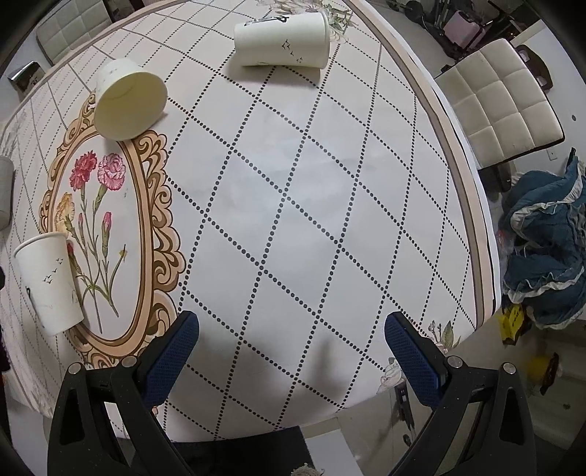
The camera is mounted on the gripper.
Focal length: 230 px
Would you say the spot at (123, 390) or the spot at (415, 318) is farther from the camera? The spot at (415, 318).
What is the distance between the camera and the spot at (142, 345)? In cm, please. Looks like 16.2cm.
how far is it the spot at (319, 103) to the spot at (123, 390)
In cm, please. They're about 25.1cm apart.
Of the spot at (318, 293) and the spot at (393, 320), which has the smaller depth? The spot at (393, 320) sits closer.
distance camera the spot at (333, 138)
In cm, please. The camera is 19.0cm from the spot at (333, 138).
